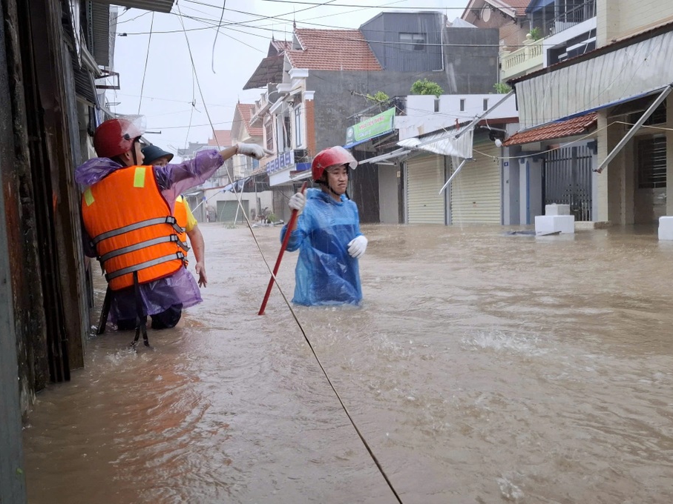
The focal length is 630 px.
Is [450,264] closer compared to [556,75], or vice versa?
[450,264]

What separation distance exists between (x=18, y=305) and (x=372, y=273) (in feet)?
21.1

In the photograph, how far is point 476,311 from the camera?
216 inches

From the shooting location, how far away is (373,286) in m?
7.50

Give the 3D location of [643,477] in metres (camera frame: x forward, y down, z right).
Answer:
(2.11, 0.76, 1.03)

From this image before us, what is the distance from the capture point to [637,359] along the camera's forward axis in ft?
11.9

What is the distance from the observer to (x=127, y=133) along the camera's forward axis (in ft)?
14.8

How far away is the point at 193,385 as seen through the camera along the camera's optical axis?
342 centimetres

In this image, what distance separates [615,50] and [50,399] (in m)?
11.4

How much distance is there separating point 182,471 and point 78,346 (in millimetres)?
1706

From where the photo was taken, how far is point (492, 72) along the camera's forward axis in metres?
29.9

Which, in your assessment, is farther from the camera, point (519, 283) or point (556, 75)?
point (556, 75)

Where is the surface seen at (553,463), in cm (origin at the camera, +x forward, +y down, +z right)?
(223, 75, 77)

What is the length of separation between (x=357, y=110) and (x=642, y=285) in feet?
72.2

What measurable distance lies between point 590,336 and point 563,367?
92cm

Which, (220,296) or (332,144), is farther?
(332,144)

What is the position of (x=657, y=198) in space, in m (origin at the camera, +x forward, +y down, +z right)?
(16.06, -1.38, 8.23)

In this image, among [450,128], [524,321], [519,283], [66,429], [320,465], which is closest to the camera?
[320,465]

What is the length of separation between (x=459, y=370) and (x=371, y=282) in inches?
174

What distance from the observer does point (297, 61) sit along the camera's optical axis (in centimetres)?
2701

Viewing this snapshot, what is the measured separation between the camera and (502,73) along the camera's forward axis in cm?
2921

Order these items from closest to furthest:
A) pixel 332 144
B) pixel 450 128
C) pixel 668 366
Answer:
pixel 668 366
pixel 450 128
pixel 332 144

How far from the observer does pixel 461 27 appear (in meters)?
29.5
